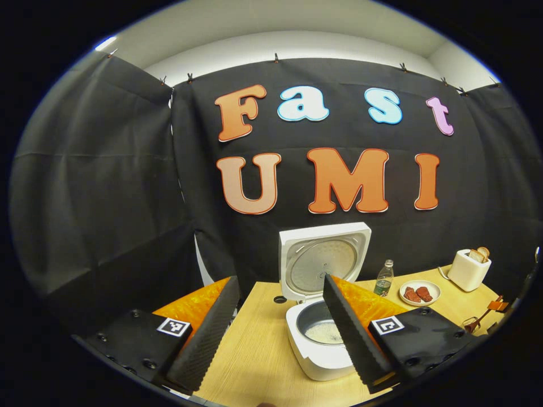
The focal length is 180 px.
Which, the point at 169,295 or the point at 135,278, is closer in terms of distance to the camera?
the point at 135,278

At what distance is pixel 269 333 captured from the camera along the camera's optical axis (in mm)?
454

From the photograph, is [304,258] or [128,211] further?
[128,211]

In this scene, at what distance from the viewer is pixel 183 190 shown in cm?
85.0

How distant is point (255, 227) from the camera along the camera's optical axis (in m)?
0.825

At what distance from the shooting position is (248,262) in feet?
2.965

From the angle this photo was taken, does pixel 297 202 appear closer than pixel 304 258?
No

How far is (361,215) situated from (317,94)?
0.631 m

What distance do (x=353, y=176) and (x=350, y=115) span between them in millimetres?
304

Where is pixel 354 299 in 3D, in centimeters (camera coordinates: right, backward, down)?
(5.4, -9.5, 7.3)

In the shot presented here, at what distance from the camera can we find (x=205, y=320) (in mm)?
77

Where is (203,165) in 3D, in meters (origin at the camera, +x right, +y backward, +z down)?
(-0.337, -0.829, -0.214)

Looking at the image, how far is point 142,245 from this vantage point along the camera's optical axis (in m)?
0.531

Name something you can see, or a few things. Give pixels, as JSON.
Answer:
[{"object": "white rice cooker", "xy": [319, 354]}]

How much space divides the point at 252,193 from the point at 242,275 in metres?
0.551

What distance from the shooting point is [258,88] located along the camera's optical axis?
26.98 inches

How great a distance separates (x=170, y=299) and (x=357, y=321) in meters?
0.829

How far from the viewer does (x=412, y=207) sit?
639 mm
